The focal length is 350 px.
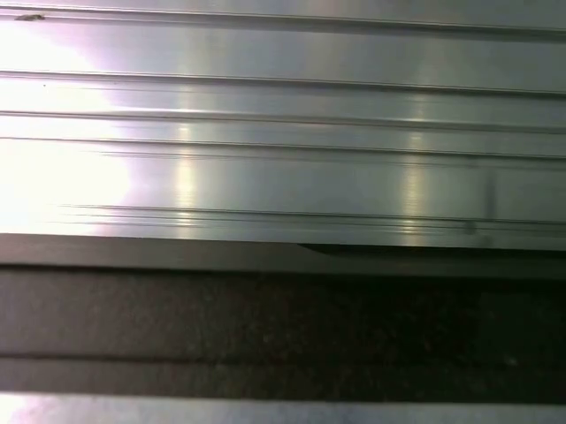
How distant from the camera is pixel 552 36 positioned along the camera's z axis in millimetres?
214

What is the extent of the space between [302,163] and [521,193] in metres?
0.146

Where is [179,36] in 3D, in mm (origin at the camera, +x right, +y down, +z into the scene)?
(-63, -110, 212)

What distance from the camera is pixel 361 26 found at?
0.212m

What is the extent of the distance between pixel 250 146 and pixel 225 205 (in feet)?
0.135

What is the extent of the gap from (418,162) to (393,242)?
5.4 centimetres

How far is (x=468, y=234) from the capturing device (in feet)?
0.759

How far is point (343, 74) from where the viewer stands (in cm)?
21.3

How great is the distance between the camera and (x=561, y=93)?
214 mm

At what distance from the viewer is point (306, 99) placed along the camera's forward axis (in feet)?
0.705

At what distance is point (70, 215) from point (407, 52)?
0.238 meters

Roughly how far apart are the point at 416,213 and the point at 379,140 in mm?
54

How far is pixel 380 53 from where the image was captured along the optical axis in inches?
8.38

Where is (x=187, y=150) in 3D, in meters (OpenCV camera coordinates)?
(-0.059, -0.042, 0.222)

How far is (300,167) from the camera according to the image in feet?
0.730

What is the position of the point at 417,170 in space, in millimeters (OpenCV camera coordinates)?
(88, -30, 227)

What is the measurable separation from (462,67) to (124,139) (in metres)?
0.214

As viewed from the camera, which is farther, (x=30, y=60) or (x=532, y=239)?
(x=532, y=239)

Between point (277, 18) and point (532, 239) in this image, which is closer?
point (277, 18)

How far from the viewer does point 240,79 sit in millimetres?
213
